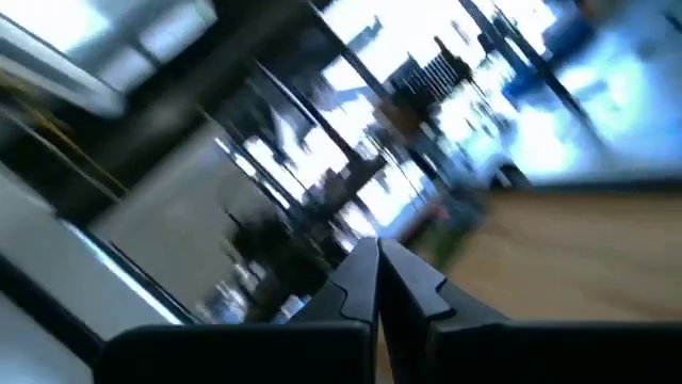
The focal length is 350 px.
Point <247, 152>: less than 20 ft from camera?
Yes

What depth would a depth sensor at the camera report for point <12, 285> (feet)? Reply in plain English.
The estimated depth of point <12, 285> from the camera is 1.9 ft.

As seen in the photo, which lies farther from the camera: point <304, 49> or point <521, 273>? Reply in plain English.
Measured from the camera, the farther of point <304, 49> and point <521, 273> is point <304, 49>.

